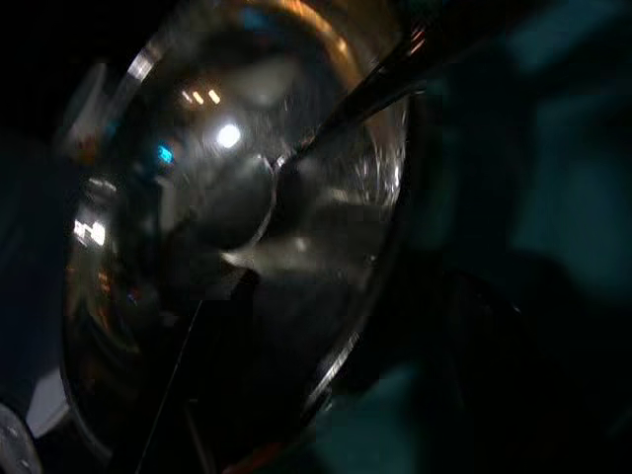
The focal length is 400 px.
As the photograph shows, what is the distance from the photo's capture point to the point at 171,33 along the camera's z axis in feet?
0.60

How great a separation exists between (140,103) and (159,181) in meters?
0.04

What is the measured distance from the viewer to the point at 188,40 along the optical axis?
0.18m

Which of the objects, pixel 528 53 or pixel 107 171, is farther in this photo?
pixel 107 171

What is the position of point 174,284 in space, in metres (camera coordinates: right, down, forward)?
(-0.066, 0.023, 0.180)

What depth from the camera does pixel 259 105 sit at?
0.18 metres

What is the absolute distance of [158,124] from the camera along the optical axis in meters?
0.20

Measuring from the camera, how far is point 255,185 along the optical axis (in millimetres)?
178

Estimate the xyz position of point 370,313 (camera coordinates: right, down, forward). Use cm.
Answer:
(1.1, 1.7, 8.5)

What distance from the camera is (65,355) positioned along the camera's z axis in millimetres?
161

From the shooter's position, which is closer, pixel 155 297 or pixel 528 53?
pixel 528 53

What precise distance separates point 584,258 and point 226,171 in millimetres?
146

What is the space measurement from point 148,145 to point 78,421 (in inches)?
5.04

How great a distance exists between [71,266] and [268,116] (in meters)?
0.12

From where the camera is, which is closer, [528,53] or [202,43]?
[528,53]

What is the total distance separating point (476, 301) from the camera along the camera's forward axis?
0.09 meters

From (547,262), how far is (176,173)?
16.6 cm

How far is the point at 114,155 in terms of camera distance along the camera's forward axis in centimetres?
20.1

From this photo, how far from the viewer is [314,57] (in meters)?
0.15

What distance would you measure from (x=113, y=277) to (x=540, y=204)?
18.0cm

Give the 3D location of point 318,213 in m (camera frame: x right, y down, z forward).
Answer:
(0.000, -0.007, 0.149)
